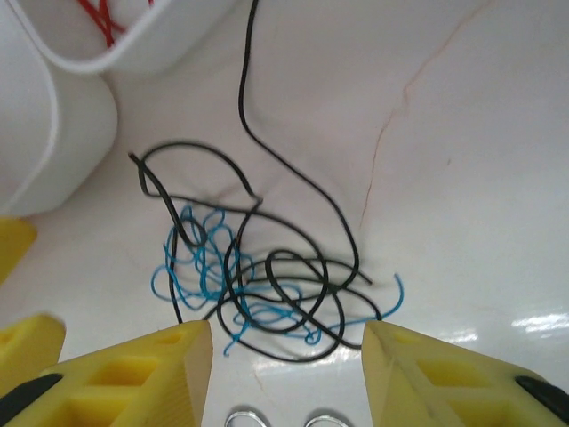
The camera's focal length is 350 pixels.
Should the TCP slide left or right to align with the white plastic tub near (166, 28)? left
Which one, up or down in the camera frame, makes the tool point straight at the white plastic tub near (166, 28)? up
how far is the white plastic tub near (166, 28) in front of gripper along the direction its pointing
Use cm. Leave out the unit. 15.4
